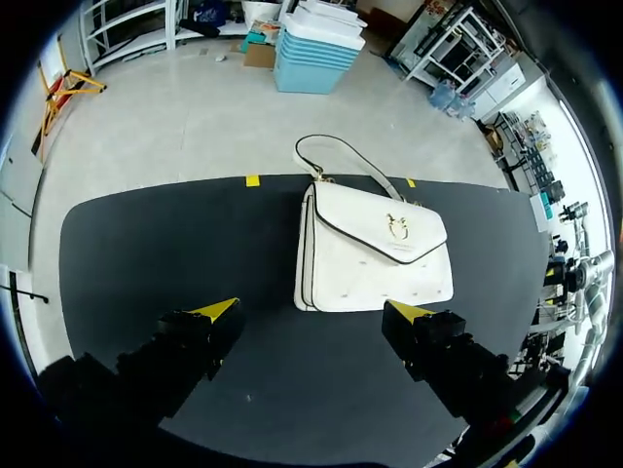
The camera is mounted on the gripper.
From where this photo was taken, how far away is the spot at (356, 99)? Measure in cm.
Roughly 163 cm.
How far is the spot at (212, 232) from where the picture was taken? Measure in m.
Roughly 0.21 m.
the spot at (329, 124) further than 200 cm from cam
No.
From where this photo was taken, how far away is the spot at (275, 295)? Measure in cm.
Roughly 22 cm.
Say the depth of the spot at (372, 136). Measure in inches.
Roughly 60 in.
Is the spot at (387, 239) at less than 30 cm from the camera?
Yes.
